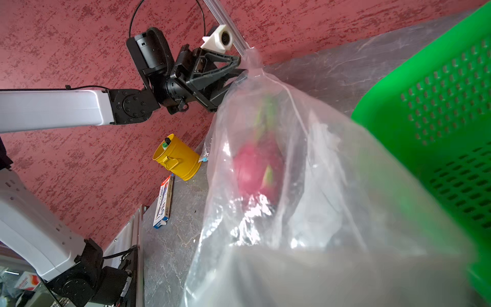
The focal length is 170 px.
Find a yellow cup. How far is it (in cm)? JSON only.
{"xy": [178, 158], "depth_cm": 50.5}
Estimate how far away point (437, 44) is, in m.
0.154
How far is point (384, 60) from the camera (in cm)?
31.2
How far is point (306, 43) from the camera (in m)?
0.521
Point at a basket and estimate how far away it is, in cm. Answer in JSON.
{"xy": [425, 111], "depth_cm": 17.0}
